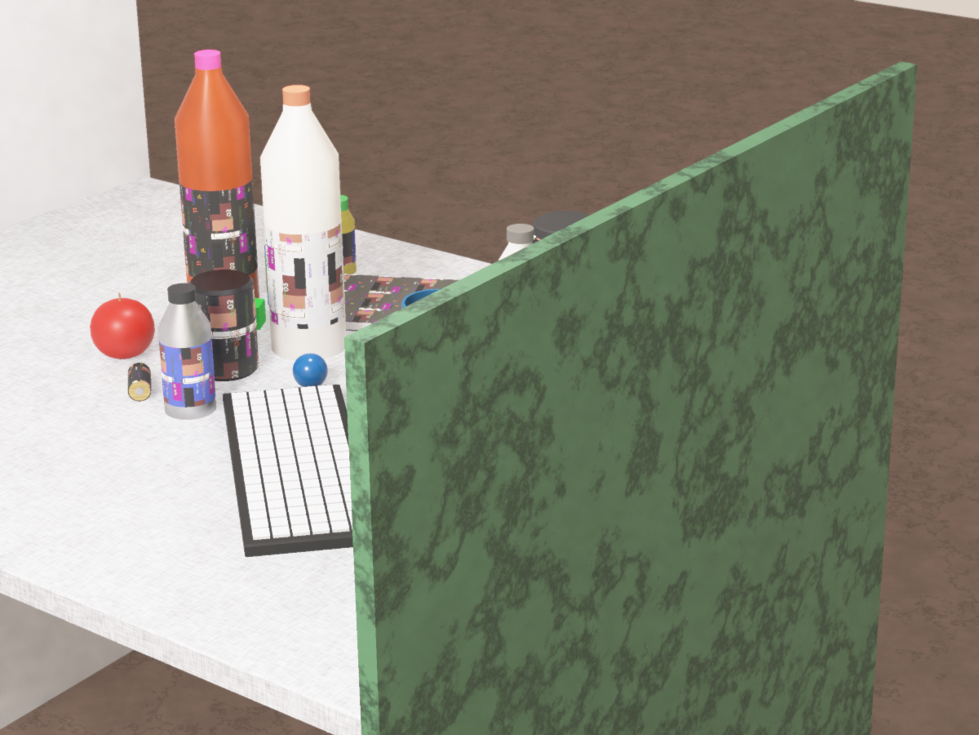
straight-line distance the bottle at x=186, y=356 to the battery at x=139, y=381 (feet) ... 0.3
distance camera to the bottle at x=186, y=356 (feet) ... 7.5
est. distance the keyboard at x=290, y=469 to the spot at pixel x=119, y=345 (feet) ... 1.2
